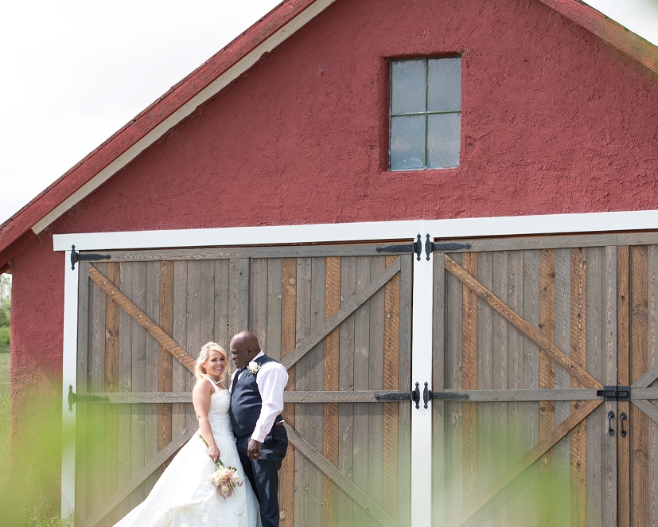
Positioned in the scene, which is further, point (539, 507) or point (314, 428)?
point (314, 428)

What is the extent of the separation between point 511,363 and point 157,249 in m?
3.42

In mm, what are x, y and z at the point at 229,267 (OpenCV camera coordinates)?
(-813, 36, 18065)

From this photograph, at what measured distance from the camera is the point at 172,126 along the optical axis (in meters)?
18.4

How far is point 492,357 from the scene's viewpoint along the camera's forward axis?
16815 mm

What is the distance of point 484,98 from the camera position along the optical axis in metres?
17.2

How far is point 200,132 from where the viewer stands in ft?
60.3

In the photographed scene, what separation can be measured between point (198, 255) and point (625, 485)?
13.8 feet

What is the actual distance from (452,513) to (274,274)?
2.56 m

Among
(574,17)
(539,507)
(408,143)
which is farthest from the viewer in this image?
(408,143)

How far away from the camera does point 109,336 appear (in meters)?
18.4

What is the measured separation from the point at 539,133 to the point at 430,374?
203 centimetres

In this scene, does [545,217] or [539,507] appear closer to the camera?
[539,507]

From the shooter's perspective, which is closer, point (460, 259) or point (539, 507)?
point (539, 507)

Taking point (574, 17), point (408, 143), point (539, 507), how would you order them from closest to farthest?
point (539, 507)
point (574, 17)
point (408, 143)

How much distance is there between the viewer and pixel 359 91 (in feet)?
58.3

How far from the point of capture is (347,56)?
58.4 ft

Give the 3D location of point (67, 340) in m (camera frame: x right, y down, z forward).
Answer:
(-2.20, 0.65, 18.56)

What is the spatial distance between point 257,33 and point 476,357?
123 inches

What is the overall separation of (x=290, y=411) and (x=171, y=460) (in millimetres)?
1179

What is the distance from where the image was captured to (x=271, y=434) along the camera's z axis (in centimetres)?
1650

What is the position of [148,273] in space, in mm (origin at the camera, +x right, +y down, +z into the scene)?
(-1507, 83, 18434)

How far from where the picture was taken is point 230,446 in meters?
16.9
